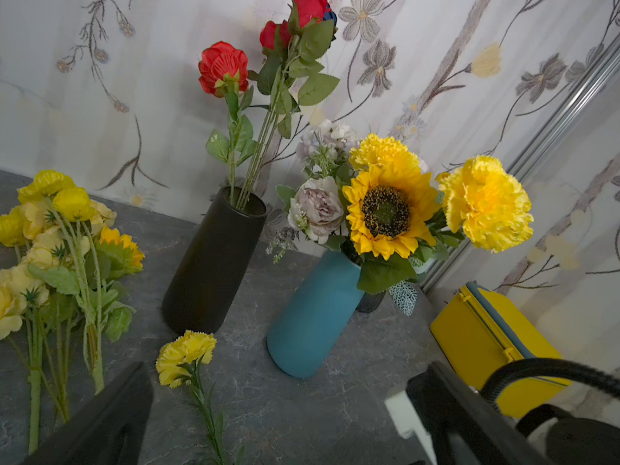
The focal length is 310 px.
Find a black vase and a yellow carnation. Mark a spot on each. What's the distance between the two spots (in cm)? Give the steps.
Black vase: pixel (206, 281), depth: about 40.8 cm
Yellow carnation: pixel (487, 204), depth: about 22.9 cm
Gap across the image: about 26.8 cm
Depth gap = 40.8 - 22.9 = 17.9 cm
Straight-line distance = sqrt(gap across the image^2 + depth gap^2) = sqrt(26.8^2 + 17.9^2) = 32.2 cm
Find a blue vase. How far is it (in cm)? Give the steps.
Position in the image: (305, 332)
Opposite edges: (292, 298), (341, 332)
Size in pixels = sqrt((341 - 292)^2 + (332 - 298)^2) = 60 px
Physical size: about 8.3 cm
Distance = focal length * physical size / size in pixels = 310 * 8.3 / 60 = 42.9 cm
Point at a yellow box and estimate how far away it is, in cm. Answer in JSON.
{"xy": [481, 330], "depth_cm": 66.5}
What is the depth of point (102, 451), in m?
0.073
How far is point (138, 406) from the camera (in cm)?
8.9
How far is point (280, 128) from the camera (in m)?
0.458
